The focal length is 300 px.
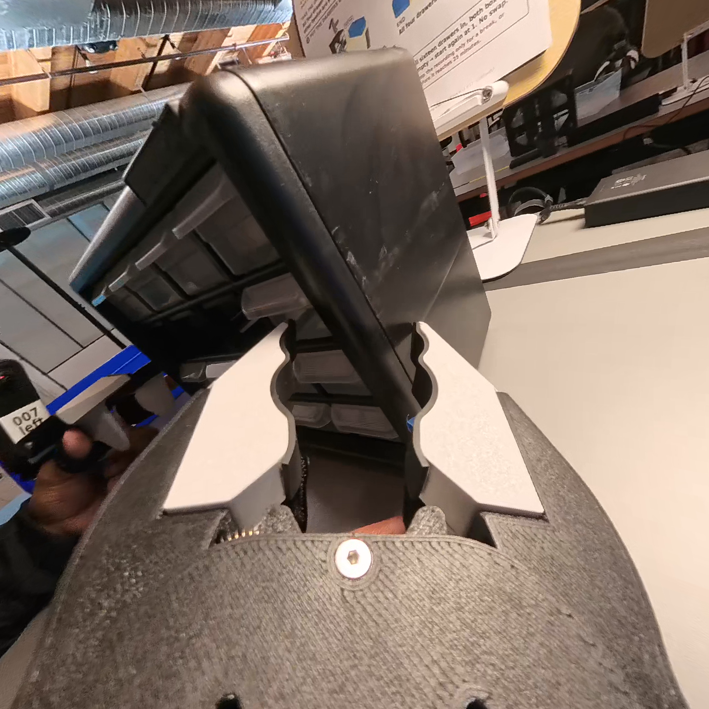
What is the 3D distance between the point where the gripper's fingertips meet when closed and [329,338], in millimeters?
18

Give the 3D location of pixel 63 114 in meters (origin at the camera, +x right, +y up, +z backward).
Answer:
(-3.481, 2.872, -3.556)

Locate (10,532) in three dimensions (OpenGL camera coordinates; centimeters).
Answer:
(-32.0, -16.5, -27.7)

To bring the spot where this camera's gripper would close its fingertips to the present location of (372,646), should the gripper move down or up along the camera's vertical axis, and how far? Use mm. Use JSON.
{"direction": "down", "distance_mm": 55}

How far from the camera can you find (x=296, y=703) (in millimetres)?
37

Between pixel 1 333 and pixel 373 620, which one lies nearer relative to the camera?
pixel 373 620

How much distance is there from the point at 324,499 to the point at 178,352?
185mm

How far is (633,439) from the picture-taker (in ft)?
0.510

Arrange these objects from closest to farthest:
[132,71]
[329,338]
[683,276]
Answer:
[329,338] < [683,276] < [132,71]

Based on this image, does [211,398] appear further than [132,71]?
No

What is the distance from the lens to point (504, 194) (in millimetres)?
1457

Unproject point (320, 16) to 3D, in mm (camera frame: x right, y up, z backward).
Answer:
(-44, 439, -387)

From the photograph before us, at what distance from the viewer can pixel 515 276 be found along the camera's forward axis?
1.059 ft

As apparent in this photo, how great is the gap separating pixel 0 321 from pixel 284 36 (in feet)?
21.926

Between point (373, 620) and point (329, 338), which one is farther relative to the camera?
point (329, 338)

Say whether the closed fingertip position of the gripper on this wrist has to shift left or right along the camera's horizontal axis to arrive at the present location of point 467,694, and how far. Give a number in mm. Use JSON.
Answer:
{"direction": "right", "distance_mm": 16}

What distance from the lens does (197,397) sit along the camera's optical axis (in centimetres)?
8.8

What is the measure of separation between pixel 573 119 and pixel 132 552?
6.274 feet

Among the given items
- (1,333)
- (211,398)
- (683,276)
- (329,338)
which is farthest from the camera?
(1,333)

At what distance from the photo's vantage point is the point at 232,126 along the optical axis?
86 millimetres

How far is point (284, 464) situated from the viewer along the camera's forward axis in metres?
0.070

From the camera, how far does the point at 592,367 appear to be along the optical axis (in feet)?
0.649

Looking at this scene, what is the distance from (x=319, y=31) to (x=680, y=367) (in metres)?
0.544

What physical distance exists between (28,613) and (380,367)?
415mm

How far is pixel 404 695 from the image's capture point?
38 mm

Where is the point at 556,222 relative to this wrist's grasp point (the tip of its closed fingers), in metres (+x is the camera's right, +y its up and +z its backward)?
(0.253, 0.150, -0.218)

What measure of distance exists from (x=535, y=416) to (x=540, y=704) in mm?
179
